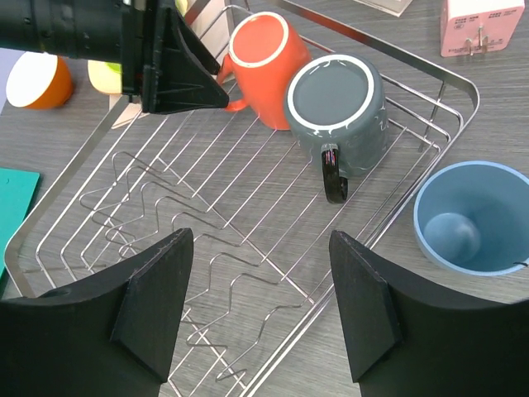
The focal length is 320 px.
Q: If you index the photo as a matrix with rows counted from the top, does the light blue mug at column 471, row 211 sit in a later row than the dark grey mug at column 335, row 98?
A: yes
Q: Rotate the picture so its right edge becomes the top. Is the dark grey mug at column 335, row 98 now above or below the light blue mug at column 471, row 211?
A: below
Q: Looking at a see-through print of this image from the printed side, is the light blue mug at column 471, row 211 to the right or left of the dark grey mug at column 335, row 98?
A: right
